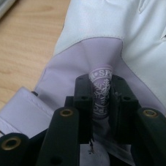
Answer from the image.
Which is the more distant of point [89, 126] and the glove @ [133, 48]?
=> glove @ [133, 48]
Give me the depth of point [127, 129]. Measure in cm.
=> 7.5
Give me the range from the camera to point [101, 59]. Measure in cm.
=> 9.3
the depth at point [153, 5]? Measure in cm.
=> 9.4
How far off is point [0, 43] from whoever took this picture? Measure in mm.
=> 179
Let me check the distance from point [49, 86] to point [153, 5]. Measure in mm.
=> 85
